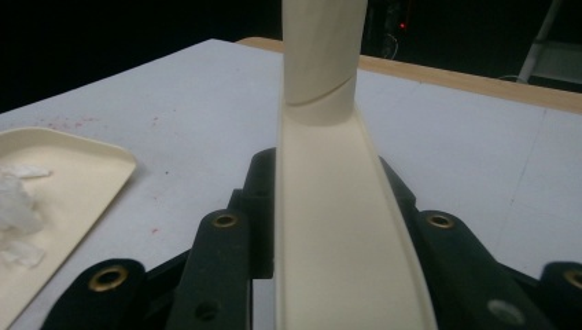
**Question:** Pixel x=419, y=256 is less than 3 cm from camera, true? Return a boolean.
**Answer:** False

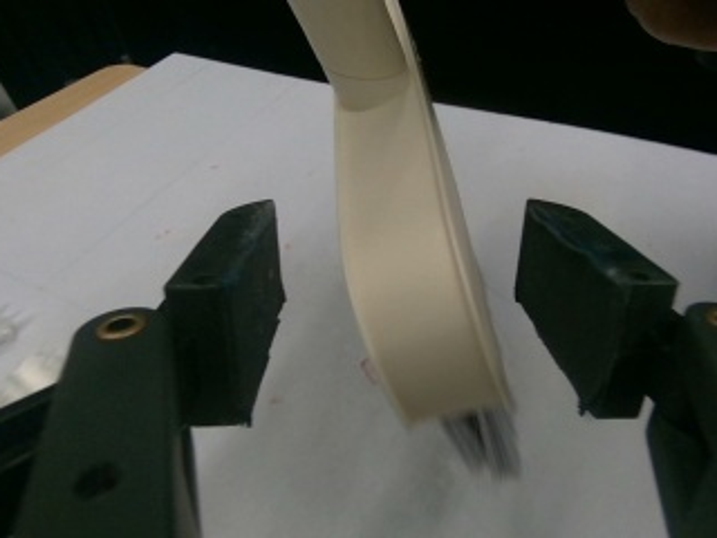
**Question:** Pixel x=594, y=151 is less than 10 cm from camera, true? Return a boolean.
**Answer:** False

